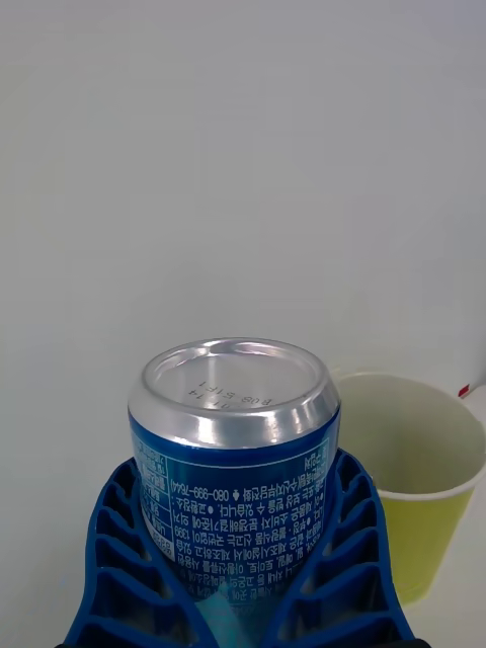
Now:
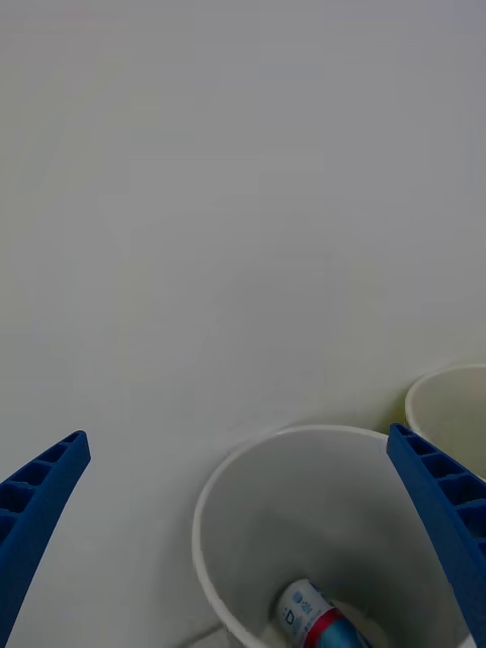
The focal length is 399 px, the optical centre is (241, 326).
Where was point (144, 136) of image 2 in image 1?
[38, 225]
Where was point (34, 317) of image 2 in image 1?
out of view
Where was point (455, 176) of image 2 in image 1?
[324, 219]
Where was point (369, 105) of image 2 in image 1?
[243, 170]
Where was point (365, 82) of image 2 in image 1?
[238, 151]
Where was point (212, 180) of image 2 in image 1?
[106, 254]
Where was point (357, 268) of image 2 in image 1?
[247, 306]
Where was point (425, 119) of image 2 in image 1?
[294, 176]
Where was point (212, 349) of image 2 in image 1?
[121, 393]
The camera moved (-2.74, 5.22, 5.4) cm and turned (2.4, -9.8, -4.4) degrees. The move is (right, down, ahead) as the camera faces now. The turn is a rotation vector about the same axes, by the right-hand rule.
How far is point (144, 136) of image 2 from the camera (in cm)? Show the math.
In image 1: (38, 225)
Lens distortion: small
With the camera's turn undone = (38, 225) rotated by (-2.4, 9.8, 4.4) degrees = (126, 237)
Parallax in y = 237 - 136 = 101 px
Pixels from centre = 237 - 326 = -89 px
Depth = (focal length * move down - pixels from centre * move ahead) / parallax = (399 * 5.22 - (-89) * 5.4) / 101 = (2082.78 - (-480.6)) / 101 = 2563.38 / 101 = 25.4 cm
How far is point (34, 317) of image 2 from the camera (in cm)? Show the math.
In image 1: out of view, so can't triangulate
Depth ~ 25.2 cm
